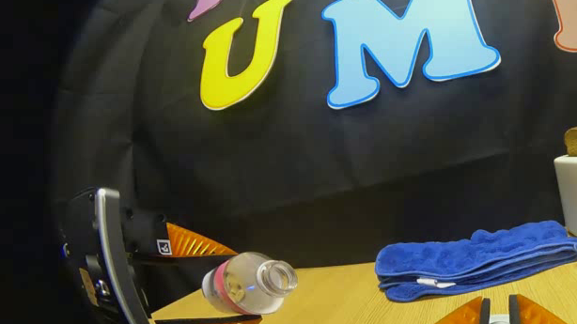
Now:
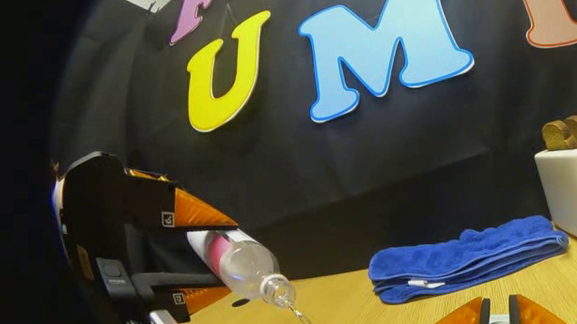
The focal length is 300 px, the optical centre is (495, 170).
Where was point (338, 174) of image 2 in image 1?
[351, 163]
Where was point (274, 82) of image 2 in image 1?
[292, 64]
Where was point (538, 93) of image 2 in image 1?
[561, 96]
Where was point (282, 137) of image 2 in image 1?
[295, 121]
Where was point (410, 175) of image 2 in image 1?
[425, 170]
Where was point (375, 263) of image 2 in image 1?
[382, 258]
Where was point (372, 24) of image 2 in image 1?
[399, 14]
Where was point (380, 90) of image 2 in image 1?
[401, 81]
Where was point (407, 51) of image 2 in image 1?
[432, 43]
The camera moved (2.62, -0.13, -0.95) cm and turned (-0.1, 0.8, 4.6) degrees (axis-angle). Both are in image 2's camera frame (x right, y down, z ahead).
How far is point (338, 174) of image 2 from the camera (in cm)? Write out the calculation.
In image 1: (351, 163)
Lens distortion: too large to triangulate
Estimated depth ≈ 57.8 cm
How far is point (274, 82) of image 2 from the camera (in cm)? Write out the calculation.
In image 1: (292, 64)
Lens distortion: too large to triangulate
Estimated depth ≈ 54.4 cm
